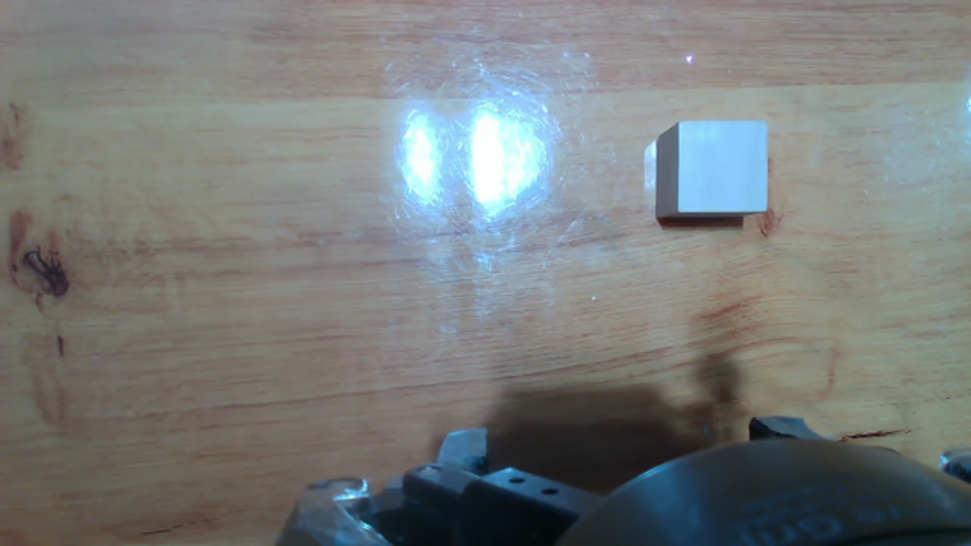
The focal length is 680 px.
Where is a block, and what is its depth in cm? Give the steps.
Position in the image: (713, 152)
Opposite edges: (657, 169), (766, 169)
Span in the image = 766 - 657 = 109 px
Real span ≈ 6.0 cm
Depth = focal length × real span / span in the image = 680 × 6.0 / 109 = 37.4 cm
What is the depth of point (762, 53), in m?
0.42
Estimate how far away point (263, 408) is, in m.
0.43
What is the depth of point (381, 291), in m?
0.43
